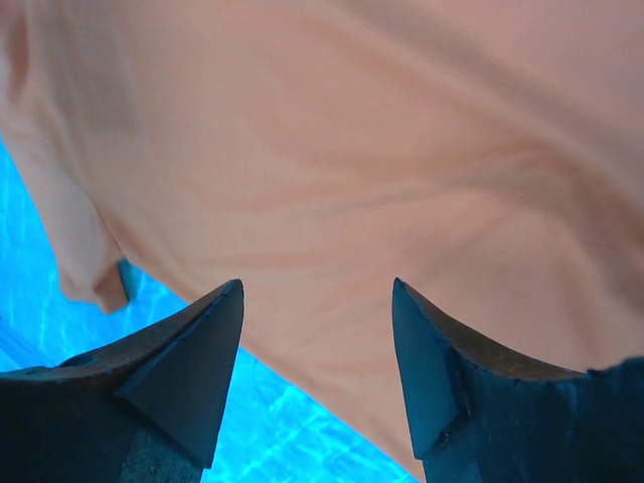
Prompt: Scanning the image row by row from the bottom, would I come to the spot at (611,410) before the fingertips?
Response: yes

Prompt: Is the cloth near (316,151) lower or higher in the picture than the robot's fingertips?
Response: higher

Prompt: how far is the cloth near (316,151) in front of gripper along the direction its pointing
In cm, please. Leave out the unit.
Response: 11.4

